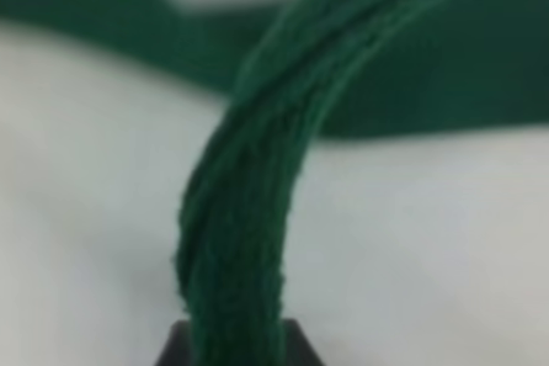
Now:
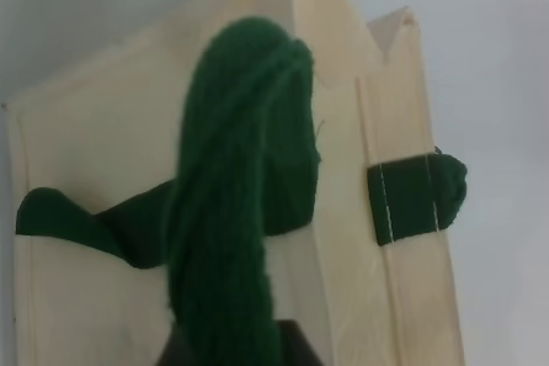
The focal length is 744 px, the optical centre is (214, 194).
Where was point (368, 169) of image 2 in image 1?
out of view
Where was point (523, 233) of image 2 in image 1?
out of view
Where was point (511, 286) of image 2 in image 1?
out of view
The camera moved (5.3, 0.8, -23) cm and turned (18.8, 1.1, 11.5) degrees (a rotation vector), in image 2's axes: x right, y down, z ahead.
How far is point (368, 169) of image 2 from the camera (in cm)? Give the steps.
Match in image 1: out of view, so can't triangulate
Estimated depth ~ 43.0 cm
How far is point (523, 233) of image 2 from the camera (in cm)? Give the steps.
Match in image 1: out of view, so can't triangulate
Estimated depth ~ 45.4 cm
